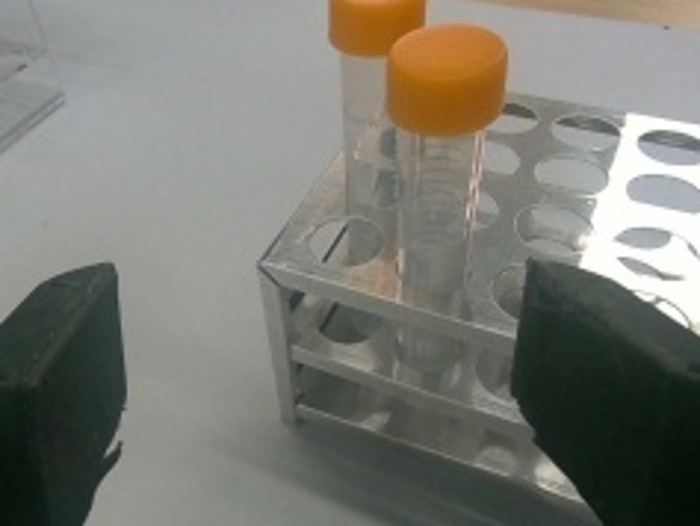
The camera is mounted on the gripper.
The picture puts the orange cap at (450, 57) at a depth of 4.3 inches.
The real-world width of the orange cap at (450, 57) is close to 0.8 inches.
